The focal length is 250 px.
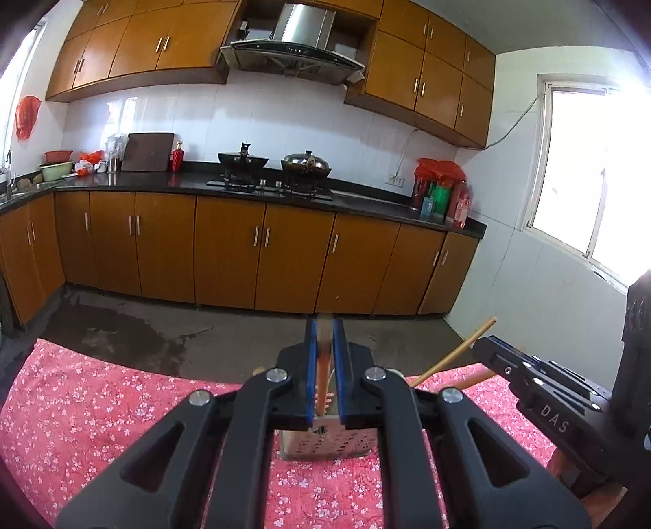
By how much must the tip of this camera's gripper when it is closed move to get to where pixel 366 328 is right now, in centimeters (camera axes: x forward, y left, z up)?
(155.2, -29.3, -40.0)

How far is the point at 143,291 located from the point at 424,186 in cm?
221.4

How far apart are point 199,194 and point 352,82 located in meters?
1.27

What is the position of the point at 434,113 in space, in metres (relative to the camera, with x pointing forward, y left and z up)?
(1.403, -0.777, 1.073)

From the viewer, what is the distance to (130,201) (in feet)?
3.44

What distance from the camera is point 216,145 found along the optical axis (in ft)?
5.06

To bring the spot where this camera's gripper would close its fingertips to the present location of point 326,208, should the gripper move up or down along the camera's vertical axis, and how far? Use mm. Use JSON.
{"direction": "up", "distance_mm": 346}

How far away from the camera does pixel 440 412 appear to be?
6.0 centimetres

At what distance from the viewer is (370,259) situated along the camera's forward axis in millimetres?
1538

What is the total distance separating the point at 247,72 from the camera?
4.425 feet

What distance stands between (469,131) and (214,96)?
1943 mm

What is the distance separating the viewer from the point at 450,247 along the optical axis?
1.63 m

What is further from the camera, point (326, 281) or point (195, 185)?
point (326, 281)

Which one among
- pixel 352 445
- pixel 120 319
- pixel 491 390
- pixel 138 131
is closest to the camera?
pixel 352 445

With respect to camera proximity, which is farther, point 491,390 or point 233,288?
point 233,288

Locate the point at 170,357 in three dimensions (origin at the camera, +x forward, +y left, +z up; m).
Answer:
(1.055, 0.794, -0.474)

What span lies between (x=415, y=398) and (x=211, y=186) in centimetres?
140.5

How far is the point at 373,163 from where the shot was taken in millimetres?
1854

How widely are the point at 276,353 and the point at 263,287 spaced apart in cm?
40.3

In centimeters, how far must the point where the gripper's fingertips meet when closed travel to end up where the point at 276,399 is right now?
6.4

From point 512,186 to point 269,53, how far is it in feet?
6.03

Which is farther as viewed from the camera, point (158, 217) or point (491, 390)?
point (158, 217)

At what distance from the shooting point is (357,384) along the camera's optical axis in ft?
0.24

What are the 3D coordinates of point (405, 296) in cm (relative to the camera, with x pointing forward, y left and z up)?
(173.8, -59.1, -22.4)

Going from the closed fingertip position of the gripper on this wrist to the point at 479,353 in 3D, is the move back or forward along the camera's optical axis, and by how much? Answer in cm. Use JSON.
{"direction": "forward", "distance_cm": 2.9}

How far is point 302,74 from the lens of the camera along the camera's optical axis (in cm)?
137.3

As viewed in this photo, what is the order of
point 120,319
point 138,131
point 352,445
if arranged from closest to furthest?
point 352,445 < point 120,319 < point 138,131
